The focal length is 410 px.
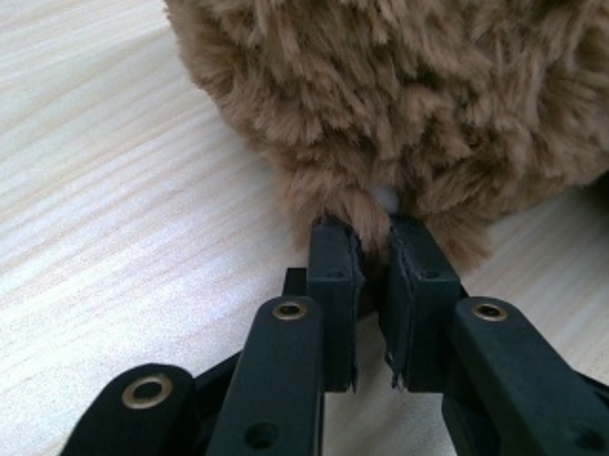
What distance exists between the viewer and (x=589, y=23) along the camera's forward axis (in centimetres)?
6.7

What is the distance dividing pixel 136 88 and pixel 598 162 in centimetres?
14.9

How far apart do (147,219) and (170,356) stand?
0.043 meters

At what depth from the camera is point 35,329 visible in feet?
0.359

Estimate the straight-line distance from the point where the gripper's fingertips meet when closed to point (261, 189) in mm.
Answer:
40

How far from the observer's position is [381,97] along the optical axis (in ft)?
0.251

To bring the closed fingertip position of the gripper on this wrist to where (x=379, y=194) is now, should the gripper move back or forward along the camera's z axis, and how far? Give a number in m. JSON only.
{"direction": "back", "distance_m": 0.024}

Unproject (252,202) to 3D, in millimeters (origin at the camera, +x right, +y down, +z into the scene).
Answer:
(-16, -8, 128)

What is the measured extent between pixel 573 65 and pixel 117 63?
0.157 meters

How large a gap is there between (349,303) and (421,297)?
12mm

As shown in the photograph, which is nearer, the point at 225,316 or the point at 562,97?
the point at 562,97

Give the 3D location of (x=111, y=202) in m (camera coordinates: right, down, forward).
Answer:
(-0.059, -0.008, 0.130)

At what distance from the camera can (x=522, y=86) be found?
7.2 cm

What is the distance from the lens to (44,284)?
116mm

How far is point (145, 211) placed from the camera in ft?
0.418

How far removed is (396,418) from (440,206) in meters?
0.051

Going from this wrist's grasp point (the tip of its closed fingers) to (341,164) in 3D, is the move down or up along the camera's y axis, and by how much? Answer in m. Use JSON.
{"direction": "up", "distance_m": 0.021}

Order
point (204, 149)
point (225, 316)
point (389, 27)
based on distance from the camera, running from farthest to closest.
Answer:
point (204, 149) → point (225, 316) → point (389, 27)

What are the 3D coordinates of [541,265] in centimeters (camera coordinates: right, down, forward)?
(6.8, 1.1, 11.4)

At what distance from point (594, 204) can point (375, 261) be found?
85mm

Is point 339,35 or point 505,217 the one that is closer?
point 339,35

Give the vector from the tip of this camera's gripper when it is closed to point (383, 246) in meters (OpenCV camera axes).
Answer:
(0.000, -0.004, -0.025)

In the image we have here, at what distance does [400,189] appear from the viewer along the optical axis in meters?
0.088

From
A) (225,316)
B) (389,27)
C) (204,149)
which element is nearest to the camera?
(389,27)

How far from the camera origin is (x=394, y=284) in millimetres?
78

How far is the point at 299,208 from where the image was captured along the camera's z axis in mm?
91
